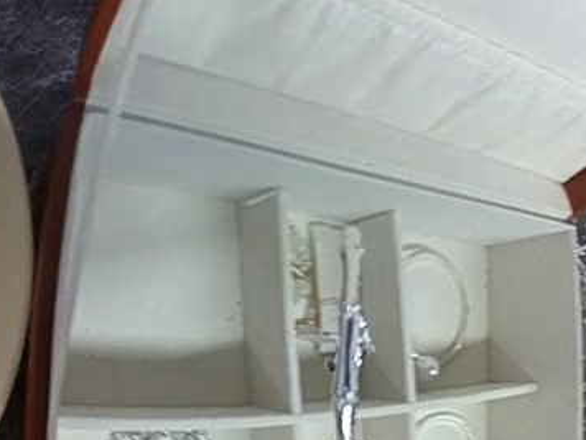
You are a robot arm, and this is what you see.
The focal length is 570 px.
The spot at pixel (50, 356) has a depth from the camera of 14.1 cm.
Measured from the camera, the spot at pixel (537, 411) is 24.8 cm away.
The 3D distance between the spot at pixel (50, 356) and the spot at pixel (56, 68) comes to 11.6 cm.
